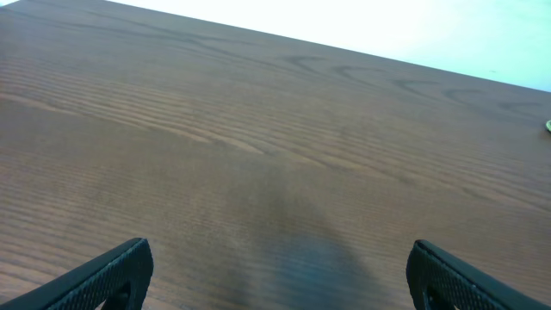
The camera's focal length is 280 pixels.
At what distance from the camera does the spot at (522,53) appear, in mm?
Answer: ~544 mm.
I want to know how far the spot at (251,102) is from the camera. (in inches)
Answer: ~15.3 in.
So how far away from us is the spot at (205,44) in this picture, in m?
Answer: ~0.492 m.
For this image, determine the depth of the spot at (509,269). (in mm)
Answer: ~263 mm.
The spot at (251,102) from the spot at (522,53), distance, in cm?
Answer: ~55.4 cm.
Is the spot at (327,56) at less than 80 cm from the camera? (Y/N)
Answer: Y.
